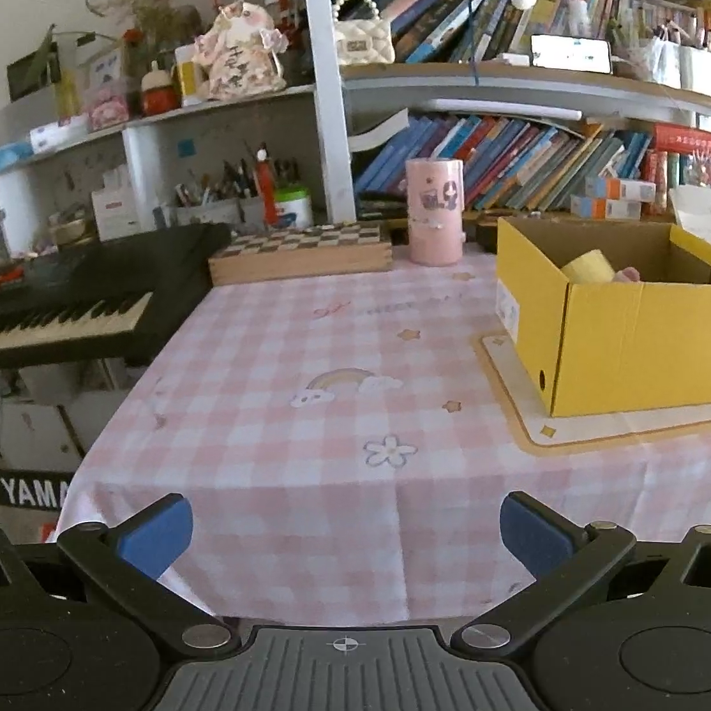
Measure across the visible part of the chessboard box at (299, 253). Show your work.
True size ≈ 28.6 cm
Endpoints: (209, 262), (391, 245)
Size in pixels = sqrt((391 - 209)^2 + (262 - 245)^2) = 183 px
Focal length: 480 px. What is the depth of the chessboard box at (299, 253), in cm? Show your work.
Depth = focal length * true size / size in pixels = 480 * 28.6 / 183 = 75.0 cm
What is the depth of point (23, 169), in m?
0.916
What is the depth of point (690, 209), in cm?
66.5
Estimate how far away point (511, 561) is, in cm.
37.4
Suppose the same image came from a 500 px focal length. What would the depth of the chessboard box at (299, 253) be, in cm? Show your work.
Depth = focal length * true size / size in pixels = 500 * 28.6 / 183 = 78.1 cm
